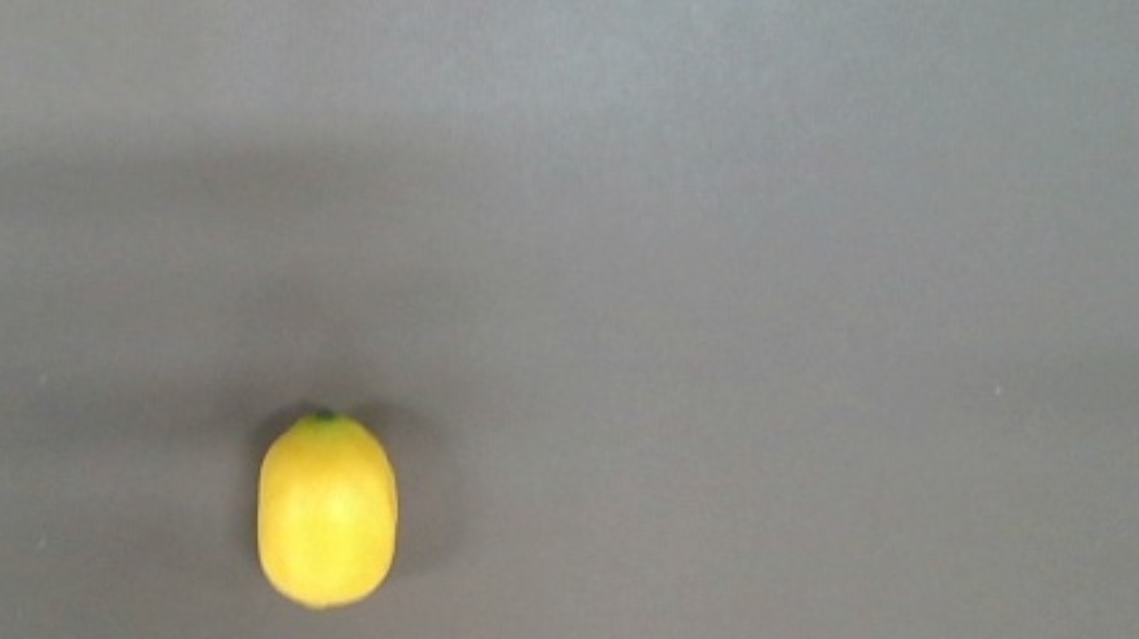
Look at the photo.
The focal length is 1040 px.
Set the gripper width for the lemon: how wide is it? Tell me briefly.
Looks like 6.0 cm.
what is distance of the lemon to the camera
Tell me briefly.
The depth is 42.8 cm.
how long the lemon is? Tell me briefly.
I'd guess 8.6 cm.
